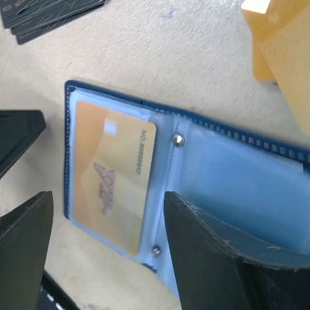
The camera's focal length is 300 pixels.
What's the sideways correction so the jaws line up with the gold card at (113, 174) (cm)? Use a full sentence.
The left/right gap between the gripper fingers and the gold card at (113, 174) measures 0.3 cm right.

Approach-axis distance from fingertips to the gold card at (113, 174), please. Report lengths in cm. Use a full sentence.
Ignoring sideways offset, the gold card at (113, 174) is ahead of the fingertips along the approach axis by 2.5 cm.

